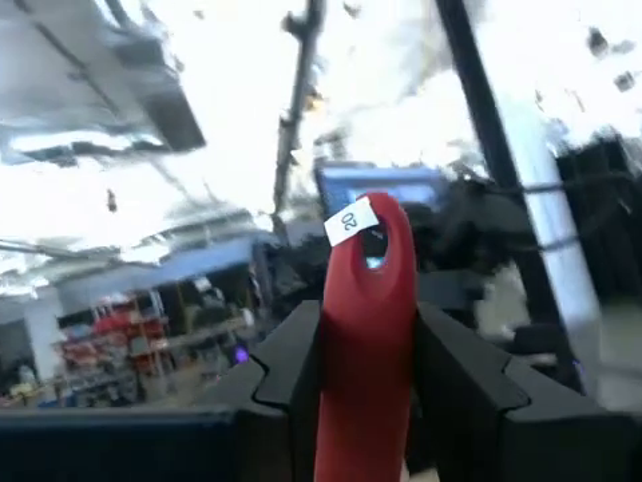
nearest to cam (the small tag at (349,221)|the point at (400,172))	The small tag at (349,221)
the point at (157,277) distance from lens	467 cm
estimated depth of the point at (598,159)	403 cm
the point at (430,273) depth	35 cm
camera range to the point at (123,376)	456 cm
